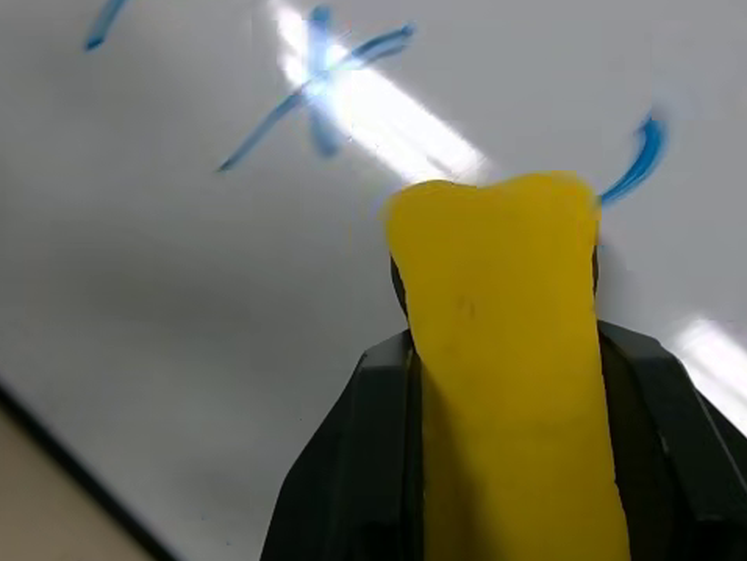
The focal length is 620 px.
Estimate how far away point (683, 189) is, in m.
0.122
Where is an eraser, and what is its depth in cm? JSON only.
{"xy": [513, 391], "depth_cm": 8.3}
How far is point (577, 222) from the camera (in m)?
0.093
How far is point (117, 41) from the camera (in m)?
0.138
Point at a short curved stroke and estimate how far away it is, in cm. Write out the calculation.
Position in the image: (641, 163)
Endpoints: (617, 201), (661, 122)
Apparent size = sqrt((661 - 617)^2 + (201 - 122)^2) = 90 px
Real size ≈ 1.9 cm
Depth = focal length * real size / apparent size = 620 * 1.9 / 90 = 13.1 cm
